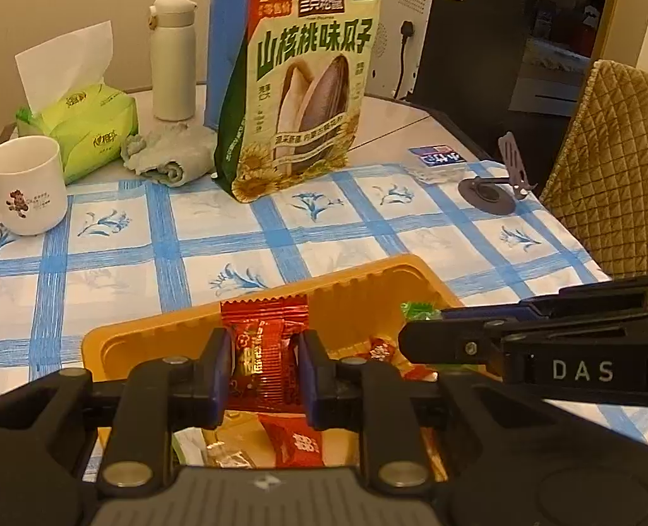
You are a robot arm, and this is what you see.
Compare the depth of the tissue pack at pixel [82, 122] and the spot at [300, 461]; which is closer to the camera?

the spot at [300, 461]

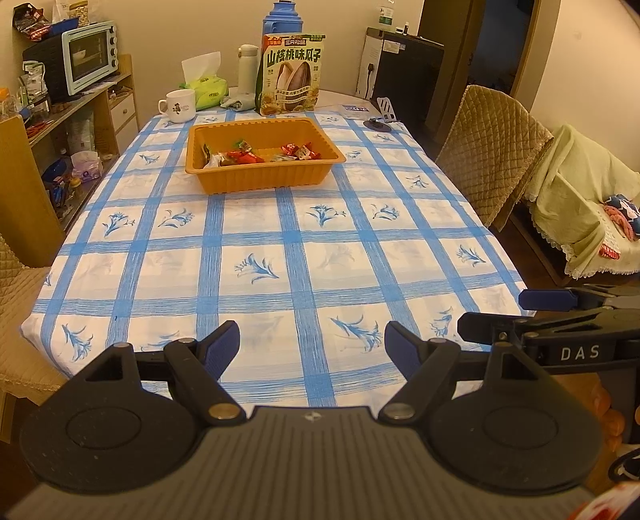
Compare the depth of the sunflower seed bag at pixel [291, 76] and the tablecloth at pixel [303, 248]; which is closer to the camera?

the tablecloth

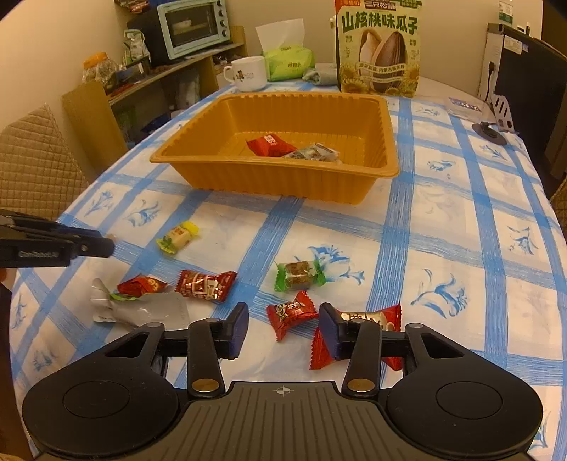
Compare the depth of the red foil candy at pixel [205, 284] and the small red twist-wrapped candy at pixel [291, 314]; which is closer to the camera?

the small red twist-wrapped candy

